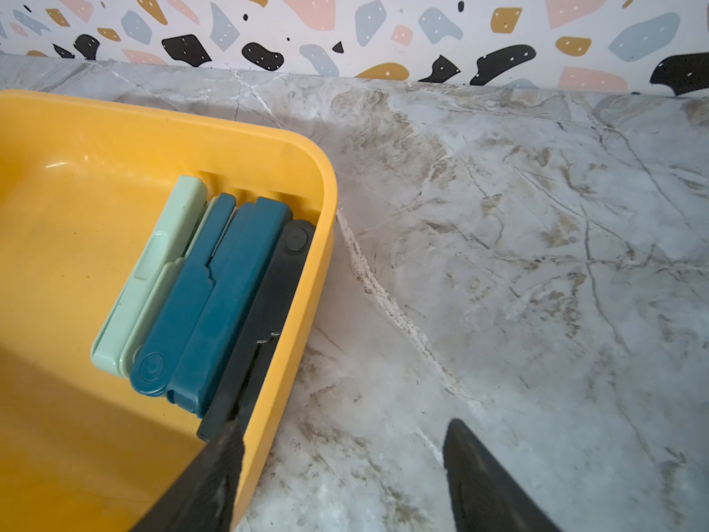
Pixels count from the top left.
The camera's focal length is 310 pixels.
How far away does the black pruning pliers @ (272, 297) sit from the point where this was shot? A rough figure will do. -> Approx. 0.20 m.
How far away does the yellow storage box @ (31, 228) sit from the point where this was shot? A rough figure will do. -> Approx. 0.27 m.
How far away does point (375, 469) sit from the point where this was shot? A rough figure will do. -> Approx. 0.19 m.
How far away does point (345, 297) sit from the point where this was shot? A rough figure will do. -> Approx. 0.23 m.
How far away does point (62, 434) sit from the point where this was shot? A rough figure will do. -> Approx. 0.21 m.
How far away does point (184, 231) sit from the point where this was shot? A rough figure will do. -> Approx. 0.22 m.
